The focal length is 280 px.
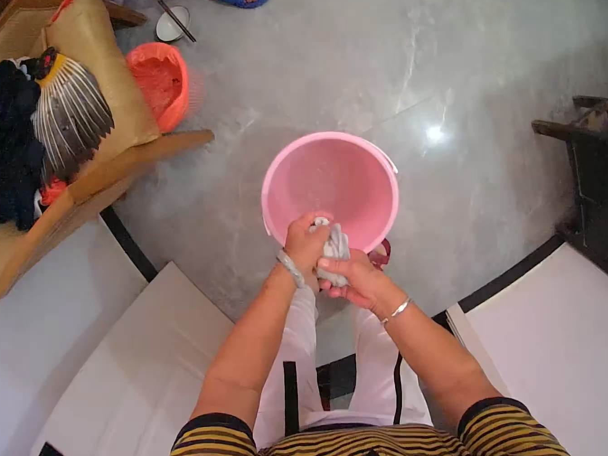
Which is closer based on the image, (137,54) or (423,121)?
(137,54)

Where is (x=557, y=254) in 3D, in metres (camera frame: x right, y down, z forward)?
(1.027, 0.121, 0.782)

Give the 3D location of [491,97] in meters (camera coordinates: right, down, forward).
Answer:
(0.627, -0.444, 0.713)

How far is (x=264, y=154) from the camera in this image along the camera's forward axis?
0.857m

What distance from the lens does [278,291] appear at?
389 millimetres

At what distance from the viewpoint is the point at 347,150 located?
0.745 metres

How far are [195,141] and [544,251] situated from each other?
4.652 feet

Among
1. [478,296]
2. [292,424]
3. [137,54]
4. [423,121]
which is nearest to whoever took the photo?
[292,424]

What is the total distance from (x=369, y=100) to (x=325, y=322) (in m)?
0.894

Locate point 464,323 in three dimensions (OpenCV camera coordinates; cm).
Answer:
(59.1, 36.3, 87.4)

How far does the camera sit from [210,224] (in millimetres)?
927

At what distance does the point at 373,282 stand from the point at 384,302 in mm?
35

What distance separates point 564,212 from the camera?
757mm

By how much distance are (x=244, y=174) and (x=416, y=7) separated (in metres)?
0.784

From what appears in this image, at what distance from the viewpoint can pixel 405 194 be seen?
0.873m

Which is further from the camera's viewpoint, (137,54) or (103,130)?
(137,54)

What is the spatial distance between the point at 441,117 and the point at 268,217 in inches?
24.55

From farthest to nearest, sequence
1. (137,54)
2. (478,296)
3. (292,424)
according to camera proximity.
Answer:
(478,296) > (137,54) > (292,424)

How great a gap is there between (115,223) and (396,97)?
1.101 m

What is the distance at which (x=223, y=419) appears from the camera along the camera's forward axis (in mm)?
241

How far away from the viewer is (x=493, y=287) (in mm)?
940

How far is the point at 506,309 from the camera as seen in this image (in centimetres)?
76.3
